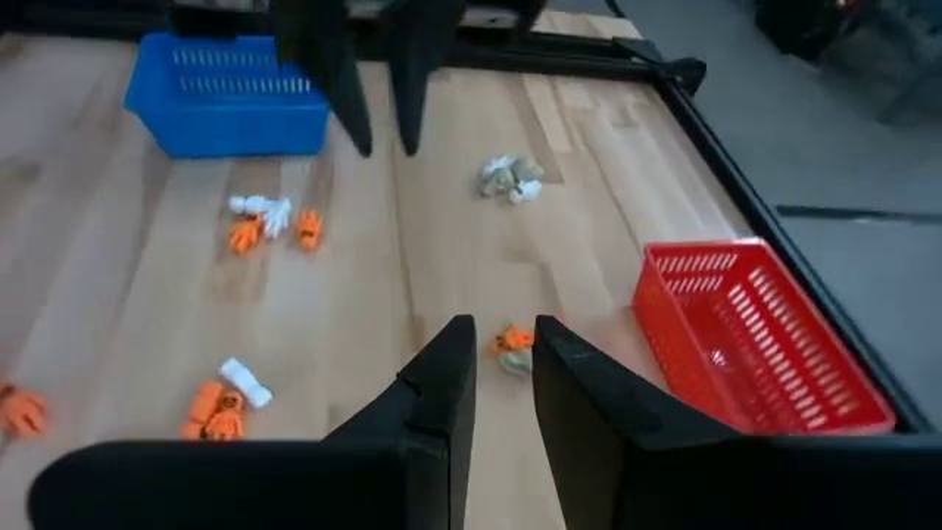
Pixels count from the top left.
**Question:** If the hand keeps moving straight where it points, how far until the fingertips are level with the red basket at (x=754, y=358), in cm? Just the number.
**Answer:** 22.5

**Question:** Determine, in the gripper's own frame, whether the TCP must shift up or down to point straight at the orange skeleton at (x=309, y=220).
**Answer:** down

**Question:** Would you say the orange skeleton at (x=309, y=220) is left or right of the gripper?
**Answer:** left

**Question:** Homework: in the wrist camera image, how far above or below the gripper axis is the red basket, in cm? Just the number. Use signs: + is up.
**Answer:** -14.3

